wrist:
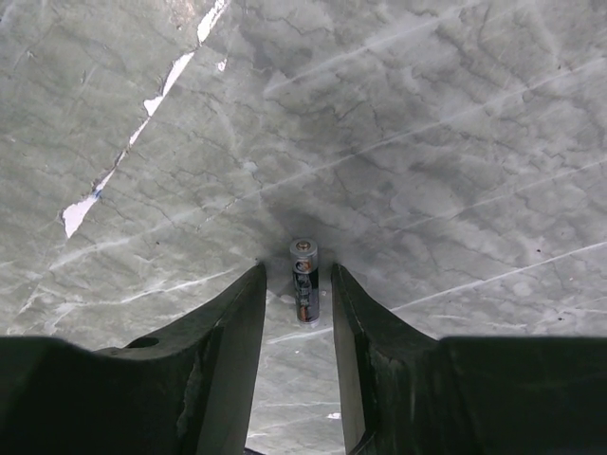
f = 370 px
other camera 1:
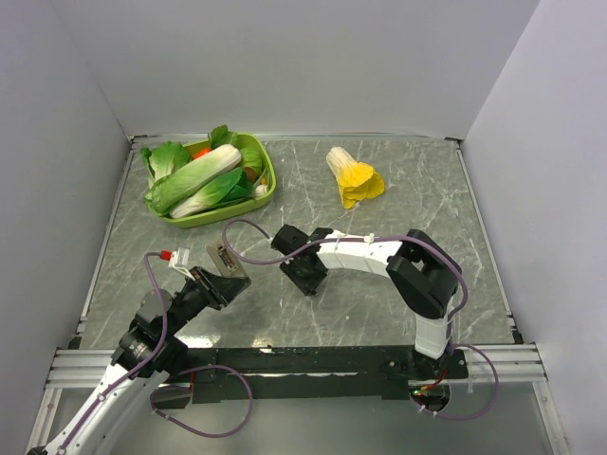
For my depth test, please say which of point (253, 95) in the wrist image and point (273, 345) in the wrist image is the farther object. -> point (273, 345) in the wrist image
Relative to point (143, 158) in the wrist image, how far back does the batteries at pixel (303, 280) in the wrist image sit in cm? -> 2.6 centimeters
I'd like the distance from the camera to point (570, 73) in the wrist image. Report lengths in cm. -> 10.3 centimeters
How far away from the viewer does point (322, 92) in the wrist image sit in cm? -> 10.7 centimeters
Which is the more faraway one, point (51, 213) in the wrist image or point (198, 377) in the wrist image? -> point (51, 213) in the wrist image
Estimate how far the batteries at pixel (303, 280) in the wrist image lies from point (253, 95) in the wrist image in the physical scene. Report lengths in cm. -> 7.2 centimeters
